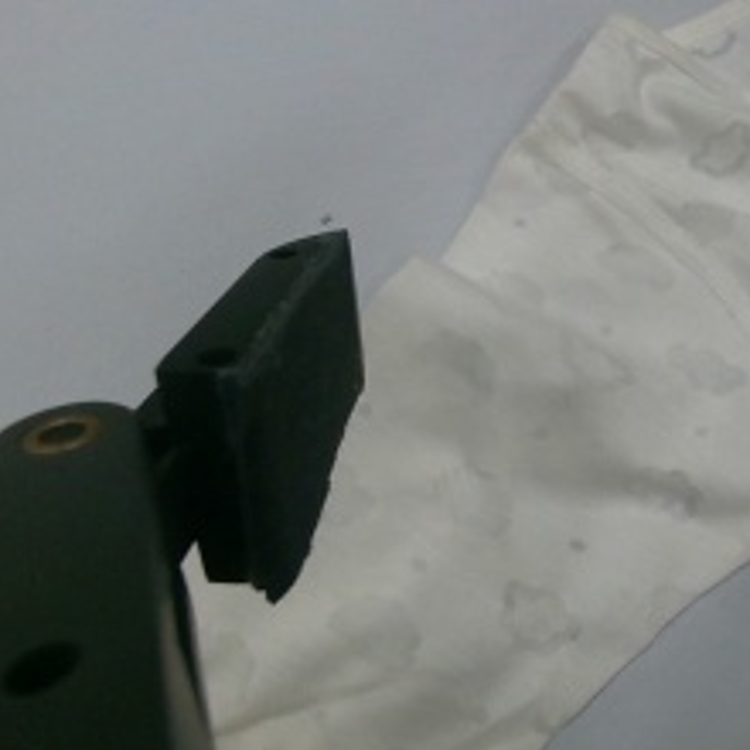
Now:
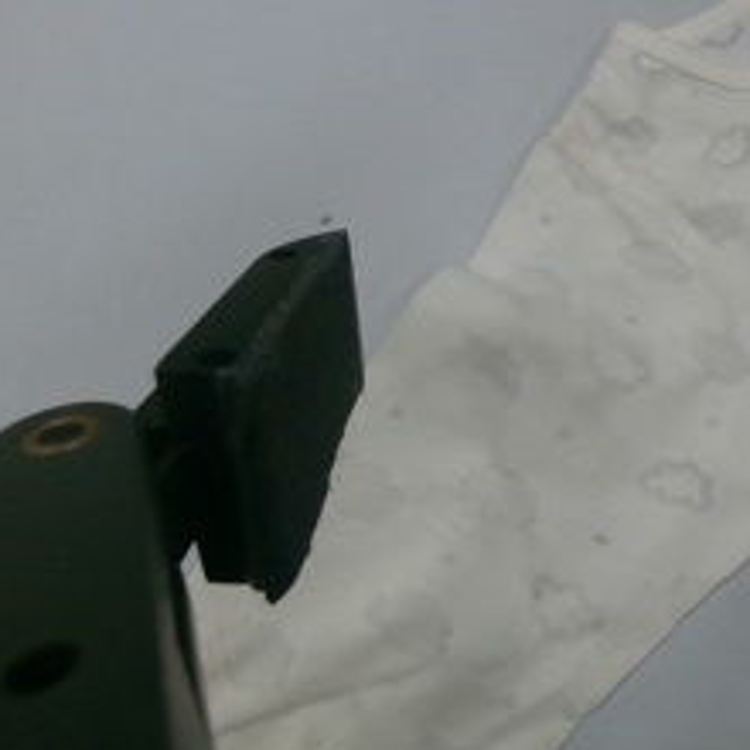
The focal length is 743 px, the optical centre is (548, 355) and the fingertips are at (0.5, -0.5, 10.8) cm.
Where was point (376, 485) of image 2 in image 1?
[344, 487]
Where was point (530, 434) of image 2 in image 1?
[504, 435]
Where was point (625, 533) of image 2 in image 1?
[603, 540]
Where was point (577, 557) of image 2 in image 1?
[552, 564]
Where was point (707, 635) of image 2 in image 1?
[689, 647]
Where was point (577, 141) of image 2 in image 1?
[554, 139]
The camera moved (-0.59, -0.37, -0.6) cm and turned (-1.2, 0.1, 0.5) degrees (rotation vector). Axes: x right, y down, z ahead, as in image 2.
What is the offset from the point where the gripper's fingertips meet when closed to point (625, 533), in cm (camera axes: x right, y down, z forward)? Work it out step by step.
Match in image 1: (603, 540)
Lens distortion: small
Corrected for the turn = (603, 540) rotated by (1.2, -0.1, -0.5) degrees = (603, 523)
Disparity in x = 603 - 625 = -22 px
Pixels from centre = 603 - 548 = 55 px
Depth = (focal length * move right - pixels from centre * move ahead) / disparity = (743 * (-0.59) - 55 * (-0.6)) / (-22) = (-438.37 - (-33)) / (-22) = -405.37 / (-22) = 18.4 cm
Right of the camera = (x - centre x) * depth / focal length = (625 - 548) * 18.4 / 743 = 1.9 cm
Down from the camera = (y - centre y) * depth / focal length = (533 - 355) * 18.4 / 743 = 4.4 cm
From the fingertips = (right, down, depth) - fingertips = (1.9, 4.4, 18.4) - (0.5, -0.5, 10.8) = (1.4, 4.9, 7.6) cm
Between the fingers? no
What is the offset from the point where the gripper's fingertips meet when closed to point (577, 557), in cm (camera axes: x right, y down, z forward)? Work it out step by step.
Match in image 1: (552, 564)
Lens distortion: small
Corrected for the turn = (552, 564) rotated by (1.2, -0.1, -0.5) degrees = (552, 547)
Disparity in x = 552 - 577 = -25 px
Pixels from centre = 552 - 548 = 4 px
Depth = (focal length * move right - pixels from centre * move ahead) / disparity = (743 * (-0.59) - 4 * (-0.6)) / (-25) = (-438.37 - (-2.4)) / (-25) = -435.97 / (-25) = 17.4 cm
Right of the camera = (x - centre x) * depth / focal length = (577 - 548) * 17.4 / 743 = 0.7 cm
Down from the camera = (y - centre y) * depth / focal length = (557 - 355) * 17.4 / 743 = 4.7 cm
From the fingertips = (right, down, depth) - fingertips = (0.7, 4.7, 17.4) - (0.5, -0.5, 10.8) = (0.2, 5.2, 6.6) cm
Between the fingers? no
